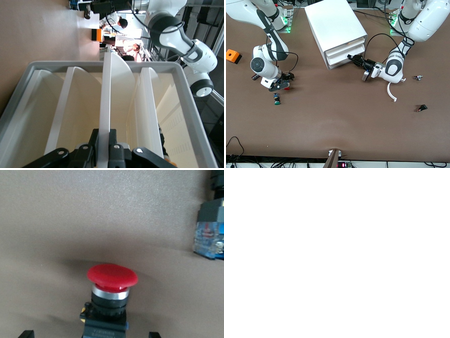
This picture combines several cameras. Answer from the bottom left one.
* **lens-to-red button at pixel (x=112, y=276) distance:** 14.3 cm.
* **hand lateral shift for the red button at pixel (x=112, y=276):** 1.5 cm to the right.
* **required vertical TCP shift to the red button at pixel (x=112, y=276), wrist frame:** 5.4 cm up.
